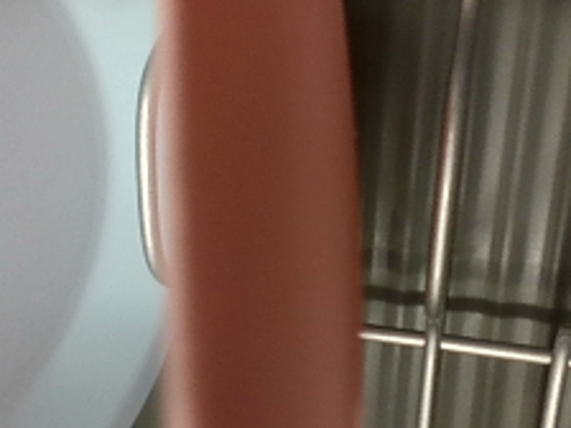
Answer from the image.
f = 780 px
As far as I can tell, pixel 8,29 is 15.9 centimeters from the camera.
From where the picture was taken, pixel 559,82 is about 18.1 centimeters away.
Relative to the camera, pixel 115,171 sits at a depth of 18.4 centimeters.
From the viewpoint of this photo, pixel 472,131 is 18.9 centimeters away.
